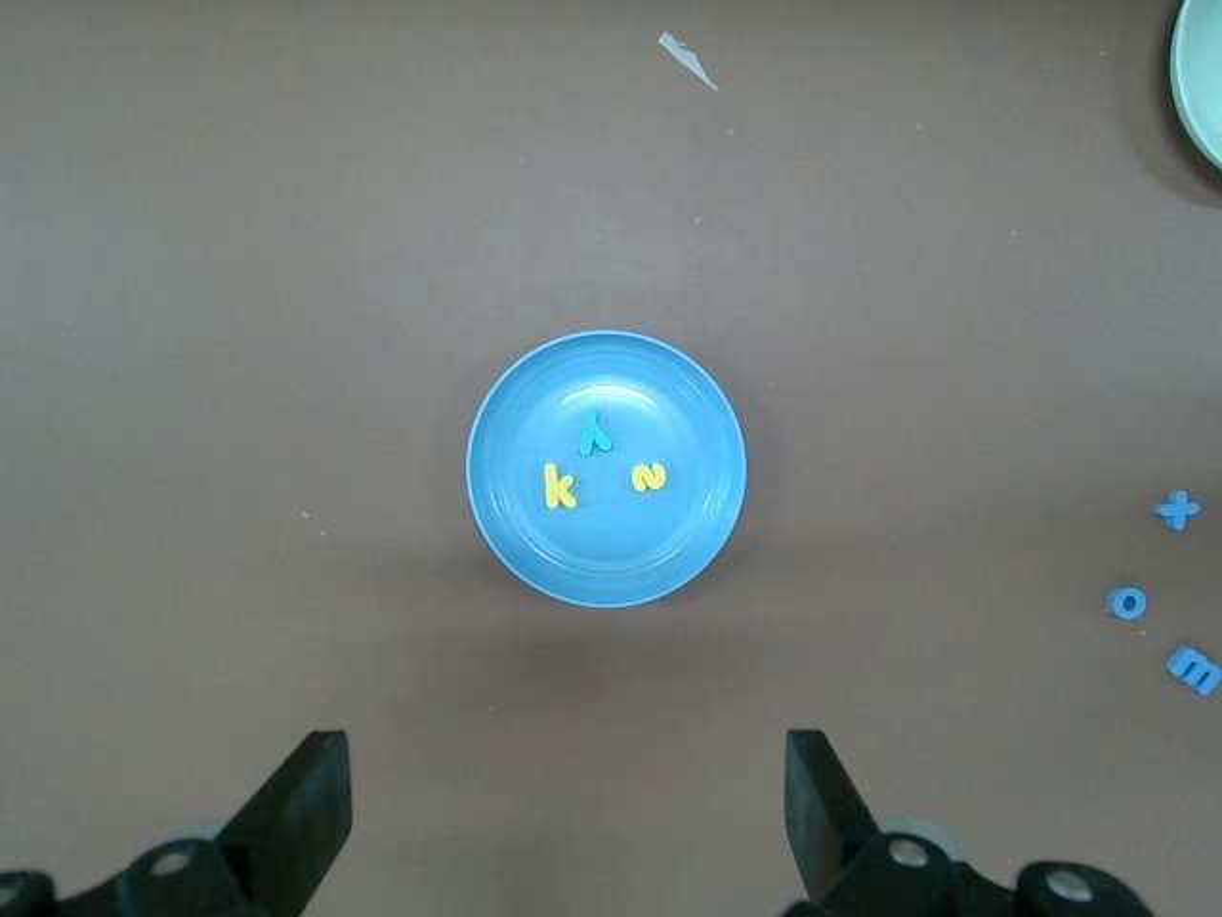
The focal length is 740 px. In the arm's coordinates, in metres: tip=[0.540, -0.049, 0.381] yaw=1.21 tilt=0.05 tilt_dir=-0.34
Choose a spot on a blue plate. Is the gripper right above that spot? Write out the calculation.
Blue plate: pixel (604, 449)
Where the gripper would land: (602, 481)
Error right in the image ~ 0.002 m
Error up in the image ~ 0.023 m
Image right, in the arm's axes = (cos(yaw), sin(yaw)) = (cos(1.21), sin(1.21)) = (0.353, 0.936)
Image up, in the arm's axes = (-sin(yaw), cos(yaw)) = (-0.936, 0.353)
Move = error right * image right + error up * image up = 0.002 * (0.353, 0.936) + 0.023 * (-0.936, 0.353) = (-0.021, 0.010) m
Target = tip + move = (0.540, -0.049) + (-0.021, 0.010) = (0.519, -0.039) m
Distance to move = sqrt((-0.021)**2 + 0.010**2) = 0.023 m
Lined up (within 0.02 m)? 0.023 >= 0.02, so no
